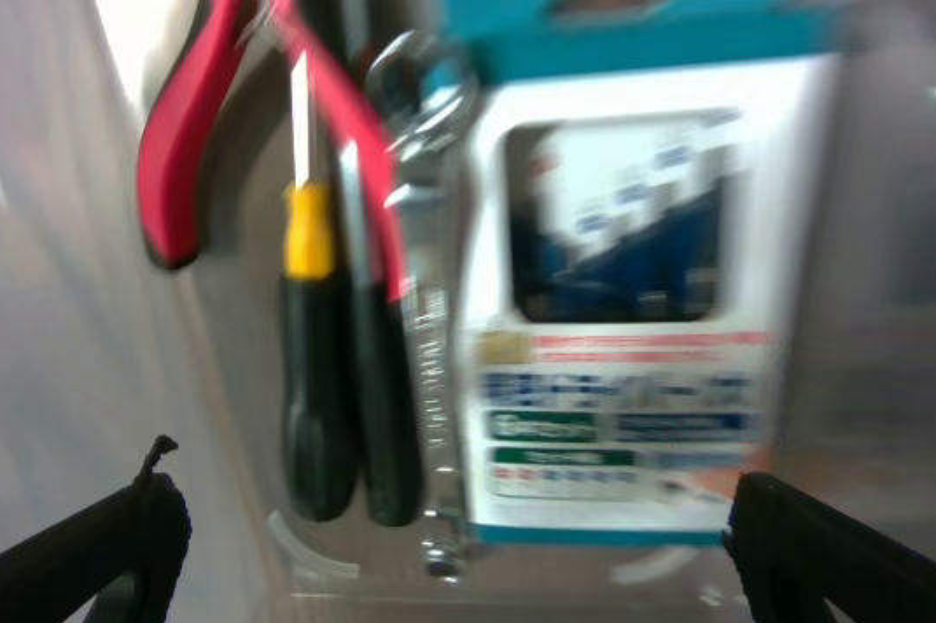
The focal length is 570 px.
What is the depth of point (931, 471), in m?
0.166
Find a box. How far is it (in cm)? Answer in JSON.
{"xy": [616, 315], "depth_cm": 13.1}
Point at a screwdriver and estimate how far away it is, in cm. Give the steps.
Pixel: (310, 350)
Endpoints: (282, 288), (346, 287)
Span in the image = √((346 − 282)² + (288 − 287)²) = 64 px
Real span ≈ 1.7 cm
Distance from the camera = focal length × real span / span in the image = 570 × 1.7 / 64 = 15.1 cm
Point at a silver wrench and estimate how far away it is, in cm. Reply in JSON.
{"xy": [429, 366], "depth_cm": 14.7}
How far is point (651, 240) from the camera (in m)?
0.124
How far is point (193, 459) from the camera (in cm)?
19.7
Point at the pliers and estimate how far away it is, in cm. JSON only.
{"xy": [186, 142], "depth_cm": 13.8}
